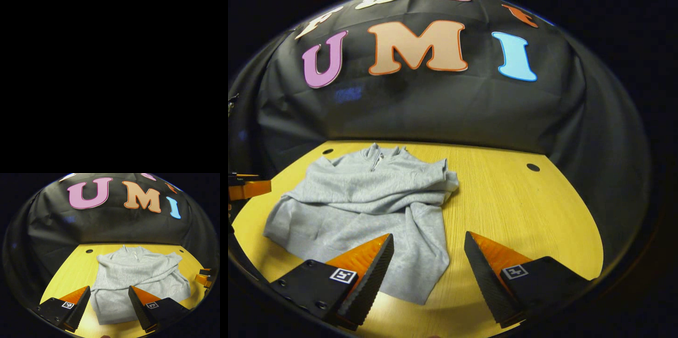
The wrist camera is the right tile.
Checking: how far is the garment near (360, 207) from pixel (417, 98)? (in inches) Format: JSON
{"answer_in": 18.5}
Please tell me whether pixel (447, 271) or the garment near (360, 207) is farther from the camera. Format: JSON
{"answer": "garment near (360, 207)"}
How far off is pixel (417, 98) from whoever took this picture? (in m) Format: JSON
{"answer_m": 0.508}
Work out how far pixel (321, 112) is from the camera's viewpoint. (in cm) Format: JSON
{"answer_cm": 45.3}
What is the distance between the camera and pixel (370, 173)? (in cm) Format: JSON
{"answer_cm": 29.6}
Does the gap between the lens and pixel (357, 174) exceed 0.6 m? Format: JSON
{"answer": false}
